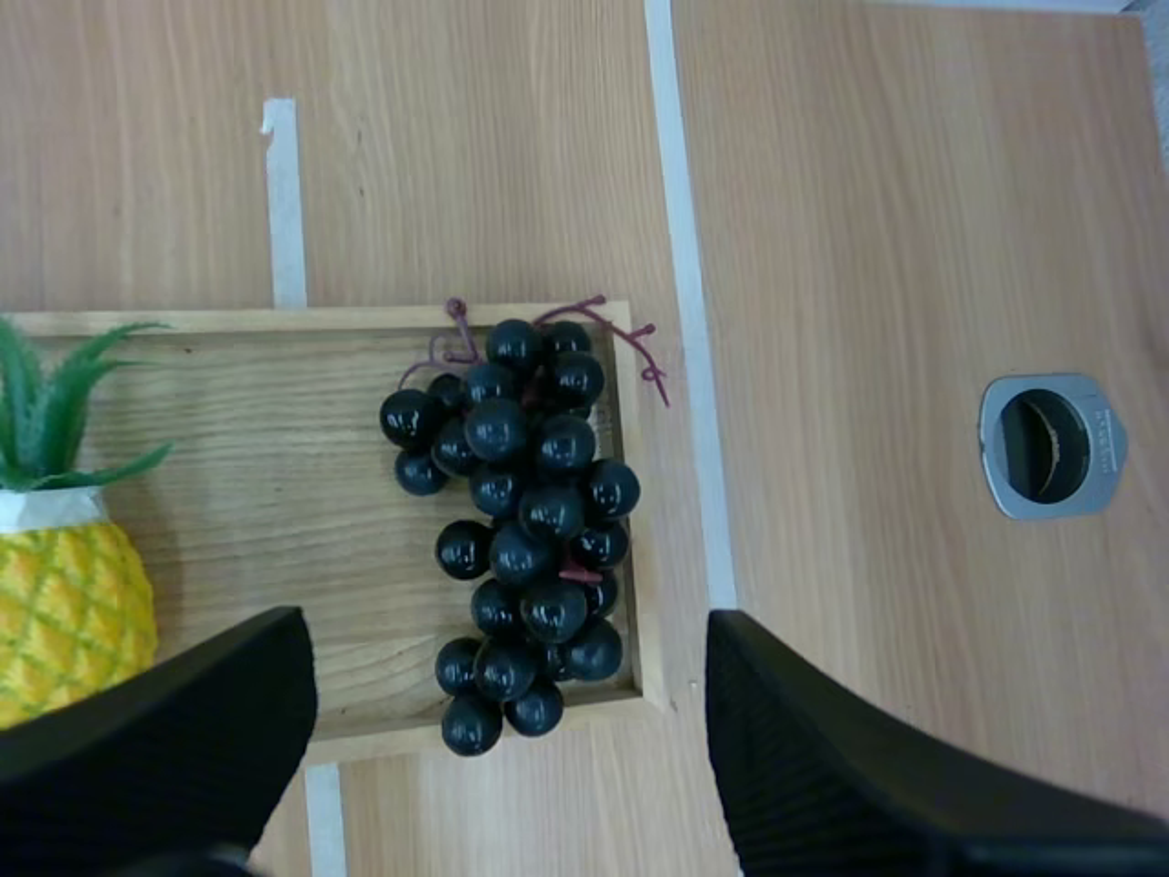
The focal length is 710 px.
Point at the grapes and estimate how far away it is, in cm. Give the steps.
Position in the image: (521, 530)
Edge pixels: (486, 336), (562, 714)
Size in the image = sqrt((562 - 486)**2 + (714 - 336)**2) = 386 px
Physical size ~ 13.6 cm
Distance = focal length * physical size / size in the image = 710 * 13.6 / 386 = 25.0 cm
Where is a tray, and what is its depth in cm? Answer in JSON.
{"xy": [276, 459], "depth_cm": 26.5}
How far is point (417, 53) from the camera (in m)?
0.298
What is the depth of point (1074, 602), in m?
0.338
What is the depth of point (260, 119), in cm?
28.3
